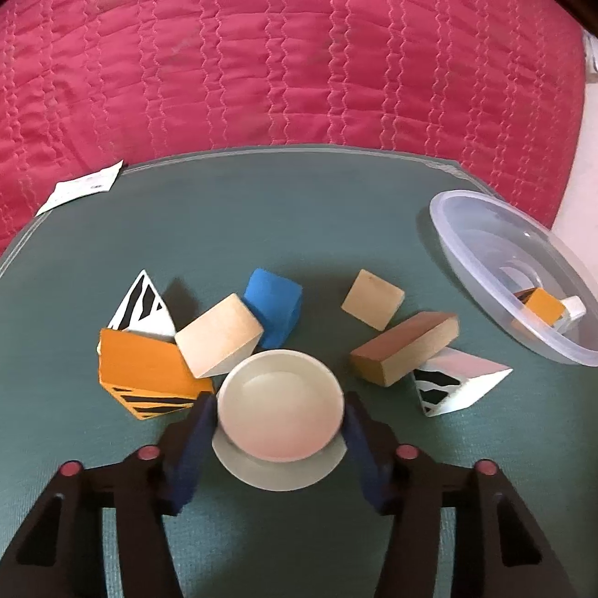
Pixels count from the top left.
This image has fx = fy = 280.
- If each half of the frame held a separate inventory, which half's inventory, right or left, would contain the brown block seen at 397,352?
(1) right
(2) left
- 1
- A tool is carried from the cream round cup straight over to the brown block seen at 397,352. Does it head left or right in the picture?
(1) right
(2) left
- 1
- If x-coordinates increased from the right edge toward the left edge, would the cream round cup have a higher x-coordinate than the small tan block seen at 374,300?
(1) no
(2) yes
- 2
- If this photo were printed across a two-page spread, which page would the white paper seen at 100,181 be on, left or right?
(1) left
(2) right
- 1
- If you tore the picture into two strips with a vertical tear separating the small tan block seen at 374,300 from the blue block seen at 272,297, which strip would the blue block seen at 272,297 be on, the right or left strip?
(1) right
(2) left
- 2
